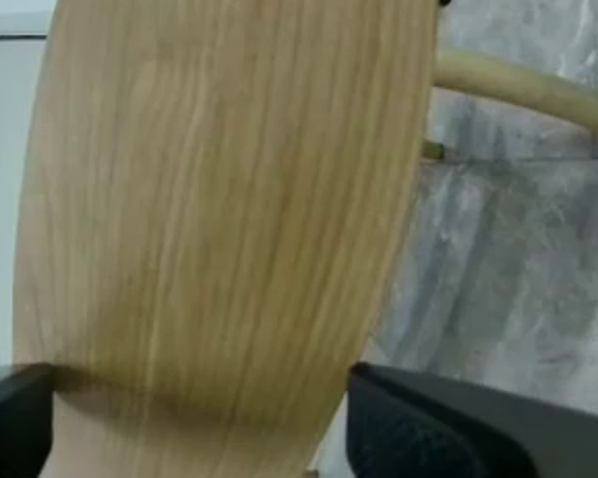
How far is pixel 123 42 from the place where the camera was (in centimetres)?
7.9

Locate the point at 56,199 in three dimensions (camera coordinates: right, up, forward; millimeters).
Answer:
(-80, 13, 83)

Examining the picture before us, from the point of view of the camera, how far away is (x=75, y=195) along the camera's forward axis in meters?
0.08

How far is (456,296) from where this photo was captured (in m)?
0.55

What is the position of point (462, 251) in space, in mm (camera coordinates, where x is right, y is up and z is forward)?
(284, -23, 558)

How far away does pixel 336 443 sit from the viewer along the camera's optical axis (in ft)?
2.54

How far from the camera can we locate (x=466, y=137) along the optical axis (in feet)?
1.91

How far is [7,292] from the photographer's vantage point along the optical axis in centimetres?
105.5

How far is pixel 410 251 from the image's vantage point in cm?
70.6

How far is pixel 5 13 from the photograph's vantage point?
0.65 metres

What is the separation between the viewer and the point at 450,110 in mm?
629
